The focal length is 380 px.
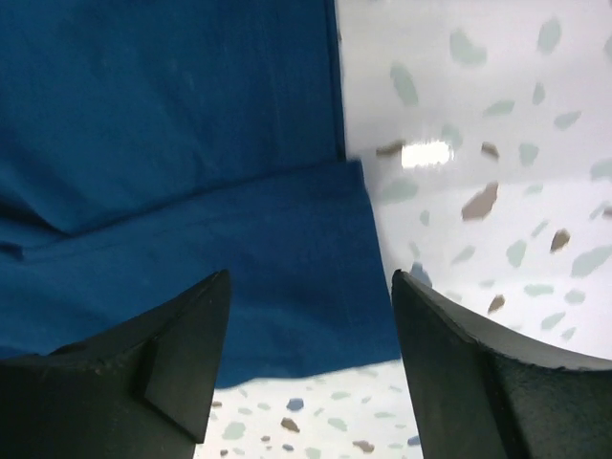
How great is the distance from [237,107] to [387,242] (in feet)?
0.329

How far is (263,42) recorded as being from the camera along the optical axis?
0.152m

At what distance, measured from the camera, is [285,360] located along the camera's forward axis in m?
0.243

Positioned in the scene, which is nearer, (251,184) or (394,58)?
(394,58)

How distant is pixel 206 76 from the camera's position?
0.160 metres

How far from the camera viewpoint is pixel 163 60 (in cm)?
15.8

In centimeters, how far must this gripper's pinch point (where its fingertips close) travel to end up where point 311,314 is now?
7.9

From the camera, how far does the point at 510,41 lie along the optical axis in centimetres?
14.8

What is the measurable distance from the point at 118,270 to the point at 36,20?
12.5 centimetres

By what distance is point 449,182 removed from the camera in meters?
0.180

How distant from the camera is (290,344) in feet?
0.773

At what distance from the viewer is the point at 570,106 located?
0.523 feet

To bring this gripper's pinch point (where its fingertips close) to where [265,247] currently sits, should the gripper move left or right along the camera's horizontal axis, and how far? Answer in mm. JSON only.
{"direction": "left", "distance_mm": 25}

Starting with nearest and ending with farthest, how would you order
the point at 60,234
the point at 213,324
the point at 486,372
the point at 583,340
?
the point at 486,372 < the point at 213,324 < the point at 60,234 < the point at 583,340

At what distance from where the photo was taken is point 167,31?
0.496 ft

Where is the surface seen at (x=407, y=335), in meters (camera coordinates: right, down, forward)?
(0.032, 0.034, 0.126)

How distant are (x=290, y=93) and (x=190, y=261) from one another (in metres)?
0.108

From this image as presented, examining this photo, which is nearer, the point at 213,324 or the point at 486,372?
the point at 486,372

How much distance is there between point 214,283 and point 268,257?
0.261 feet

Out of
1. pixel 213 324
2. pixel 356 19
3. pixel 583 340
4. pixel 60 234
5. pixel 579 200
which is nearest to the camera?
pixel 213 324

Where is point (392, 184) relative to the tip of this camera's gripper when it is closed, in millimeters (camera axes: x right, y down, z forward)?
(40, -43, 33)

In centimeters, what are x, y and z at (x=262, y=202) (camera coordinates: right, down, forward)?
(-2.6, -1.7, 19.0)

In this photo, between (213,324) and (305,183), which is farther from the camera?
(305,183)

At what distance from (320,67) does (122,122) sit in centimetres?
9.4

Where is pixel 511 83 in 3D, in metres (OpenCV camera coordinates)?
(0.083, -0.064, 0.156)

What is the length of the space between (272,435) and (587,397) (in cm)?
29.0

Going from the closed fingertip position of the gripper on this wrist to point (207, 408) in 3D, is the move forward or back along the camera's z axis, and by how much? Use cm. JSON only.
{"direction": "back", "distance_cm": 3.0}
